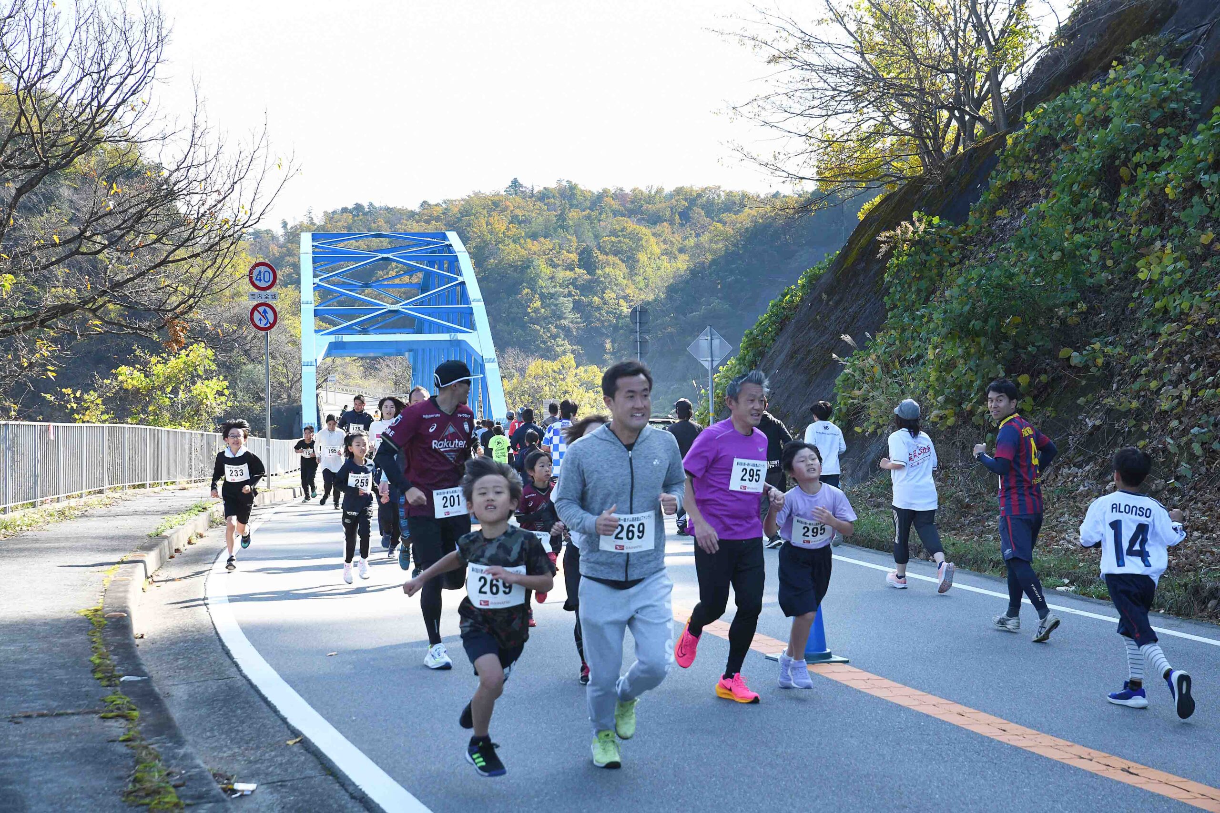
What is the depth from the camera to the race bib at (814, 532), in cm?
651.2
